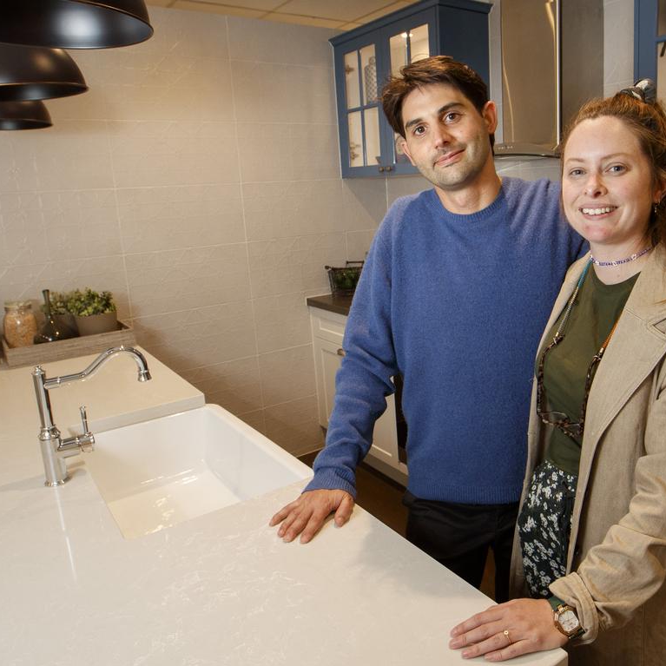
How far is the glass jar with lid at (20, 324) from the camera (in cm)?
262.7
